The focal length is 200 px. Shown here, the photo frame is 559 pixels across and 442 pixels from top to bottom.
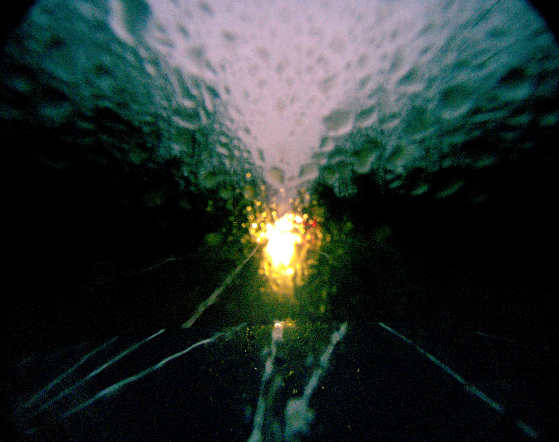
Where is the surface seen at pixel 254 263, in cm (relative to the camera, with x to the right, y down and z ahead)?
(-106, 163, 793)

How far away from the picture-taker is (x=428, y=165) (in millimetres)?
30197

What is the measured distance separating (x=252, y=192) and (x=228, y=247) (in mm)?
33627

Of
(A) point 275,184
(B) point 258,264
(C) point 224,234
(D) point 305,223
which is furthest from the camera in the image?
(A) point 275,184

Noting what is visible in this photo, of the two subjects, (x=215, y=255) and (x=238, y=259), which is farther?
(x=215, y=255)

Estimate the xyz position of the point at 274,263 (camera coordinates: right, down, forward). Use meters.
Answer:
(-0.25, 1.62, 7.82)

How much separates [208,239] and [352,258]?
55.0 feet

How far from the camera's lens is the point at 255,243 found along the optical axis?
1566cm

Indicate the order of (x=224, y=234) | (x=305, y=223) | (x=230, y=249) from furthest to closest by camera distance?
(x=224, y=234), (x=305, y=223), (x=230, y=249)

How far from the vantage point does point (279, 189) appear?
71.9 meters

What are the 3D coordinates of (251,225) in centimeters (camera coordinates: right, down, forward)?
(-808, 63, 5405)

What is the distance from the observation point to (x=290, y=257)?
9.16m

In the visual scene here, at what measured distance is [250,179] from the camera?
41.6m

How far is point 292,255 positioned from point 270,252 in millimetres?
1363

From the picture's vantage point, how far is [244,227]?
47684 millimetres

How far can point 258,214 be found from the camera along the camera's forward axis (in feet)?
227

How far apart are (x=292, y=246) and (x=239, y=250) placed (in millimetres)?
3492

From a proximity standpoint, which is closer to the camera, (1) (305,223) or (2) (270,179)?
(1) (305,223)

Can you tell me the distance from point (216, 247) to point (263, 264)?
808 centimetres

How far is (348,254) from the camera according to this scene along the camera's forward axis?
9.68 meters

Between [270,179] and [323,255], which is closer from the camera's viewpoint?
[323,255]

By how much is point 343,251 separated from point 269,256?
399 centimetres

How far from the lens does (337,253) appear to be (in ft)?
32.3
